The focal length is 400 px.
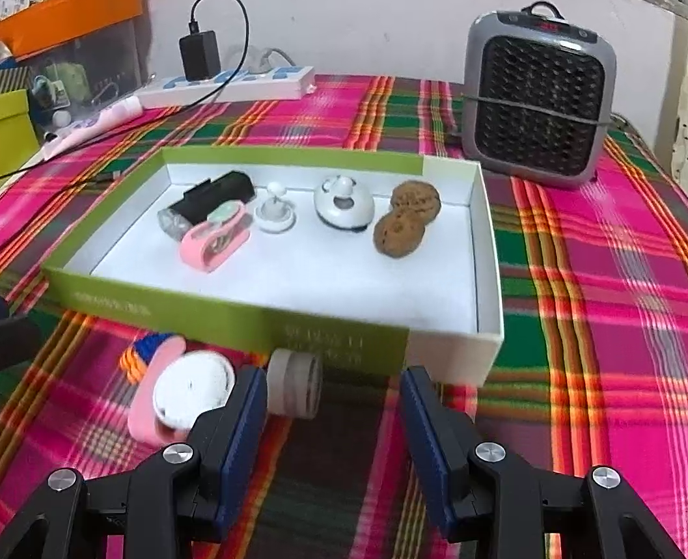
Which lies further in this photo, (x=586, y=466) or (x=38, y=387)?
(x=38, y=387)

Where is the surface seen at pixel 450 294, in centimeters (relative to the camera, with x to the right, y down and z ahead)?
(5.7, 0.8, 20.7)

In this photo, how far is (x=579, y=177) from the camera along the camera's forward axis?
26.6 cm

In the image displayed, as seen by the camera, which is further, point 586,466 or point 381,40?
point 381,40

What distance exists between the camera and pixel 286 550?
0.120 meters

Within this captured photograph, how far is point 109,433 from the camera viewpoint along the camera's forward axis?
0.494 ft

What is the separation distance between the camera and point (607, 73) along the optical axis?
0.688ft

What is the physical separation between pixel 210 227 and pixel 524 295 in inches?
7.25

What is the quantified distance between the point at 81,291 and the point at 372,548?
0.620ft

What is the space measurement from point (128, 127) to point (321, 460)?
1.534 ft

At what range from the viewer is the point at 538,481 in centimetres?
6.7

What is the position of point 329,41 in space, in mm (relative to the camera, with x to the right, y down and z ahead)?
(-21, -370, 544)

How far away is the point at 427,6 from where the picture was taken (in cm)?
48.0

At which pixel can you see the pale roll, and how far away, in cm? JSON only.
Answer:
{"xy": [297, 383], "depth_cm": 14.5}

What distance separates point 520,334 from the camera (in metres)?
0.187

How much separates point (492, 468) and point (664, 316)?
203mm

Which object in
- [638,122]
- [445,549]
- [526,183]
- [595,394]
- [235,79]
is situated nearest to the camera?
[445,549]

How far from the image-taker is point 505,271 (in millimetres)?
221
